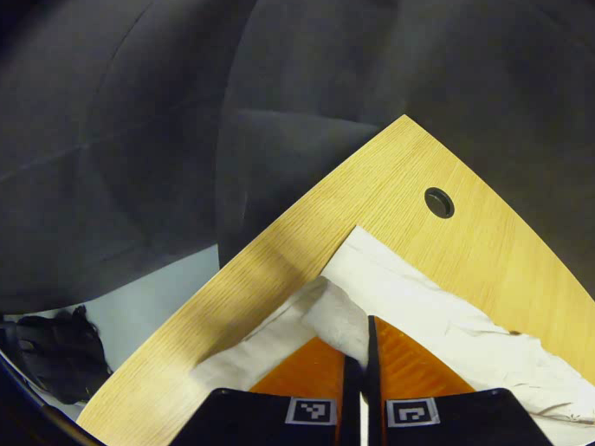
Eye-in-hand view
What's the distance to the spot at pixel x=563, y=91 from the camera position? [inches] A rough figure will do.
It's about 7 inches away.
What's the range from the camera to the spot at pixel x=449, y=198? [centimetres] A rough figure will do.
Its depth is about 39 centimetres.
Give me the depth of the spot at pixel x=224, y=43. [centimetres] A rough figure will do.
The depth is 31 centimetres.
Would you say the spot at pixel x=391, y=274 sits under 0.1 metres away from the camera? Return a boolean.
false
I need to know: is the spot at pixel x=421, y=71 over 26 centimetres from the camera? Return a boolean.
true
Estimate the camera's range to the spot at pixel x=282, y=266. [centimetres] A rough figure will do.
It's roughly 29 centimetres from the lens.
